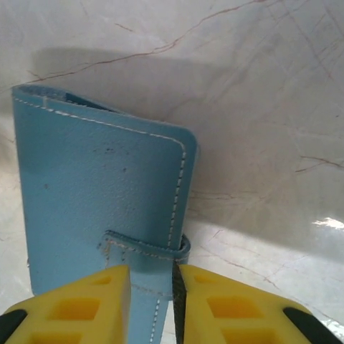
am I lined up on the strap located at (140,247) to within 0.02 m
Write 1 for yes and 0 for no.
1
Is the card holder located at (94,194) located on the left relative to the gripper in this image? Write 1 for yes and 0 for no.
1
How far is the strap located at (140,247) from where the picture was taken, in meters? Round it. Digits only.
0.09
